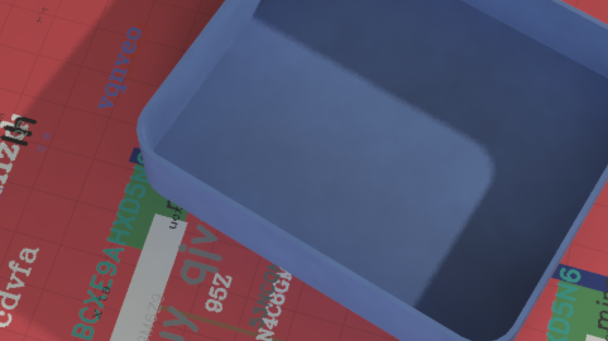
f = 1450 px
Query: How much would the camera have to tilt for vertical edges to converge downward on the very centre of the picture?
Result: Around 23°.
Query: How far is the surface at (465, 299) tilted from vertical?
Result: Around 90°.
